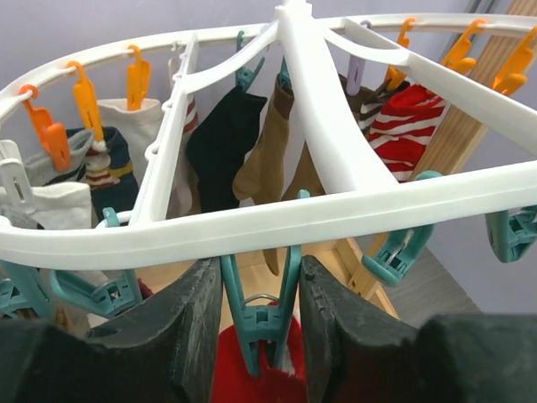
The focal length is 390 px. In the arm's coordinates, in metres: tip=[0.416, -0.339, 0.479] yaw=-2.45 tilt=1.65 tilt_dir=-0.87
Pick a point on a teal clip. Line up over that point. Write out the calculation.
Teal clip: pixel (262, 325)
Going straight down, the gripper lands at: (259, 262)
Gap right in the picture ≈ 0.003 m
Gap up in the picture ≈ -0.020 m
Picture right, in the arm's axes = (cos(yaw), sin(yaw)) = (cos(-2.45), sin(-2.45)) = (-0.770, -0.638)
Picture up, in the arm's axes = (-sin(yaw), cos(yaw)) = (0.638, -0.770)
Move = gap right * picture right + gap up * picture up = 0.003 * (-0.770, -0.638) + (-0.020) * (0.638, -0.770) = (-0.015, 0.013) m
Target = tip + move = (0.416, -0.339) + (-0.015, 0.013) = (0.401, -0.326) m
Distance to move = sqrt((-0.015)^2 + 0.013^2) = 0.01985 m
Already lined up (within 0.02 m)? 0.01985 < 0.02, so yes
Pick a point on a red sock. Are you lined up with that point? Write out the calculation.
Red sock: pixel (262, 391)
Going straight down, the gripper lands at: (259, 262)
Gap right in the picture ≈ 0.009 m
Gap up in the picture ≈ -0.033 m
Picture right, in the arm's axes = (cos(yaw), sin(yaw)) = (cos(-2.45), sin(-2.45)) = (-0.770, -0.638)
Picture up, in the arm's axes = (-sin(yaw), cos(yaw)) = (0.638, -0.770)
Move = gap right * picture right + gap up * picture up = 0.009 * (-0.770, -0.638) + (-0.033) * (0.638, -0.770) = (-0.028, 0.020) m
Target = tip + move = (0.416, -0.339) + (-0.028, 0.020) = (0.388, -0.319) m
Distance to move = sqrt((-0.028)^2 + 0.020^2) = 0.034 m
Lined up (within 0.02 m)? 0.034 >= 0.02, so no
